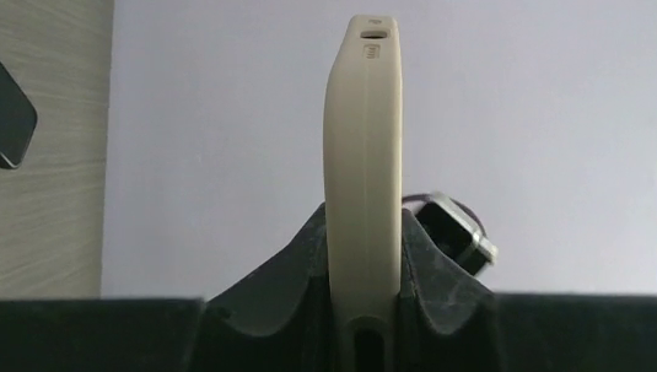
the point at (407, 19) camera depth: 85.3 cm
camera range to the point at (75, 79): 71.3 cm
the point at (577, 274) depth from viewpoint: 89.9 cm
